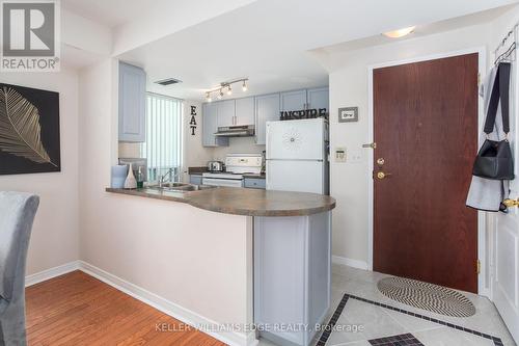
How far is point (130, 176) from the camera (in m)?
2.459
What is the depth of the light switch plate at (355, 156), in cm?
285.5
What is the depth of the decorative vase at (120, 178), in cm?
251.0
